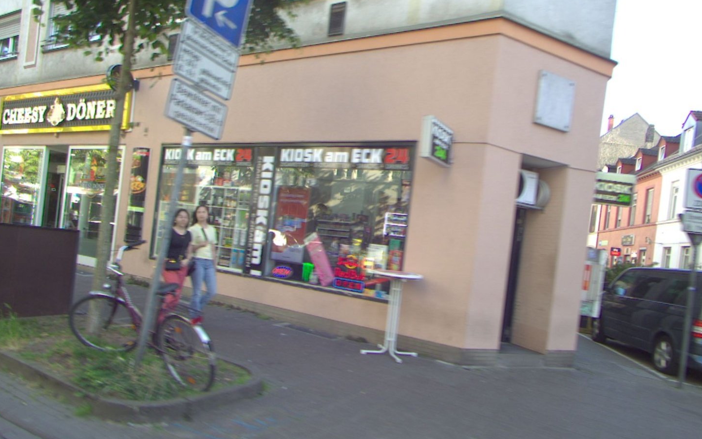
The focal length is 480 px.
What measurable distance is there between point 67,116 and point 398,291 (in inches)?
389

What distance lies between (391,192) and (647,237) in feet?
84.2

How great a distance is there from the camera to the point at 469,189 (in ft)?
21.3

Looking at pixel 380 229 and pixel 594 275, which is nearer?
pixel 594 275

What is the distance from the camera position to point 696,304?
770cm

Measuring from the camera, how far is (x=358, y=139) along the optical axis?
24.7 ft

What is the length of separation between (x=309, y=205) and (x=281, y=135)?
132 centimetres

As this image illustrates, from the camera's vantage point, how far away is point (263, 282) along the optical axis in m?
8.28

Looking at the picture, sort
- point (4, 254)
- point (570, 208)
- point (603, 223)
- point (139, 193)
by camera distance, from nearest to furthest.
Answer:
point (4, 254) < point (570, 208) < point (139, 193) < point (603, 223)

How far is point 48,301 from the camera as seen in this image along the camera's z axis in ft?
20.3

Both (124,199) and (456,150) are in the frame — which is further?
(124,199)

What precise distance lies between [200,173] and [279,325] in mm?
3550

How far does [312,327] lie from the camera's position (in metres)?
7.64

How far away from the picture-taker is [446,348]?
641 centimetres

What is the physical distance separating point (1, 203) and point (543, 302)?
14471mm

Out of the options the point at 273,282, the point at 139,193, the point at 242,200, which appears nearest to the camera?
the point at 273,282

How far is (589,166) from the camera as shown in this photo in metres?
7.21

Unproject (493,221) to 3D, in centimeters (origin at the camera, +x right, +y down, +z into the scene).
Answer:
(193, 3, 646)

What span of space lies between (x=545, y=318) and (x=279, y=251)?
4.41 metres

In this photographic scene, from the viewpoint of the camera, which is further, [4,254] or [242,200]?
[242,200]

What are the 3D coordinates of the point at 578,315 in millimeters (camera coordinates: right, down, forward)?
(3456, 1414, 7151)

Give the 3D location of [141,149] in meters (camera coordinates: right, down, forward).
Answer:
(-4.39, -1.40, 10.33)

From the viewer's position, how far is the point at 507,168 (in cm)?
655
